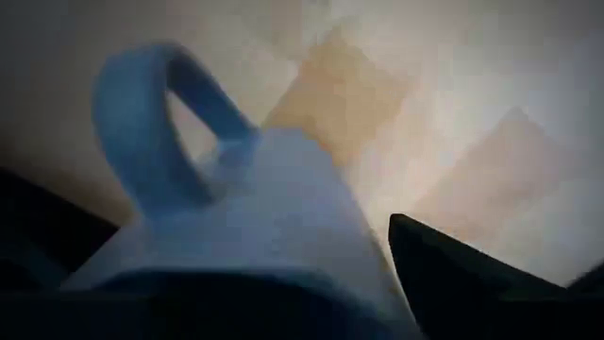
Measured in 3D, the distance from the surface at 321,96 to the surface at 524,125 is 4 inches.
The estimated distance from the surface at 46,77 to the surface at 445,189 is 7 inches.
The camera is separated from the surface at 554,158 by 6 inches.
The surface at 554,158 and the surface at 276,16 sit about 6 inches from each other.
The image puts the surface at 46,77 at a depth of 5 inches.
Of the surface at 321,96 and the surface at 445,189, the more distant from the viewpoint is the surface at 445,189.
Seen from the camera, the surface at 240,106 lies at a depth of 5 inches.
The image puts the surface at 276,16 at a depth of 5 inches.
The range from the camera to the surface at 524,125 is 5 inches.
